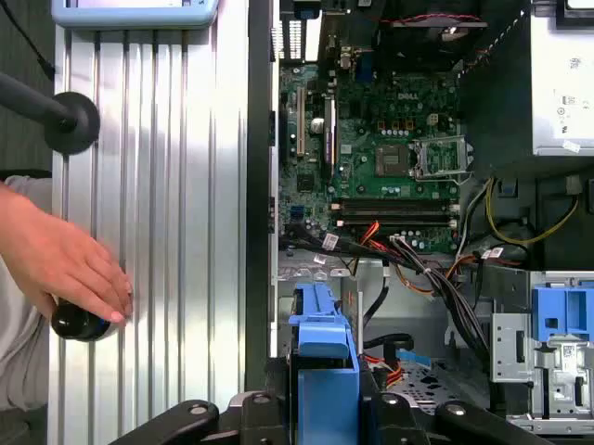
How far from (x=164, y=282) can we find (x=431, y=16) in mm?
430

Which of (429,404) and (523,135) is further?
(429,404)

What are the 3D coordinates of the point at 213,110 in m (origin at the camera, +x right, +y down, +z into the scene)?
(-0.109, -0.155, 0.494)

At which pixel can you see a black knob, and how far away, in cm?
(79, 321), 43.2 cm

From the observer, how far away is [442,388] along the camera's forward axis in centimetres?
40.6

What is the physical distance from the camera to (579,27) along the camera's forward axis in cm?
33.9

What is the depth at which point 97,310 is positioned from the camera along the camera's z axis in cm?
42.9

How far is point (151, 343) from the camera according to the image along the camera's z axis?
0.490 metres

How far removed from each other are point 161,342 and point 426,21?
0.481 metres

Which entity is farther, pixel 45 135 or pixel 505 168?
pixel 45 135

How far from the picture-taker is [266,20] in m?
0.316

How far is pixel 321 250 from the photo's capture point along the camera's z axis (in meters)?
0.407

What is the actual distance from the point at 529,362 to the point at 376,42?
0.355m

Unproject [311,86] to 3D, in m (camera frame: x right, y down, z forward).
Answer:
(0.021, -0.179, 0.472)

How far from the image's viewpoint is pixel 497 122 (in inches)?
15.40

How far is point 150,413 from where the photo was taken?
48.2cm

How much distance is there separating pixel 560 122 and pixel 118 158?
1.663 ft

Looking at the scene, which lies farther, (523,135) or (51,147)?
(51,147)
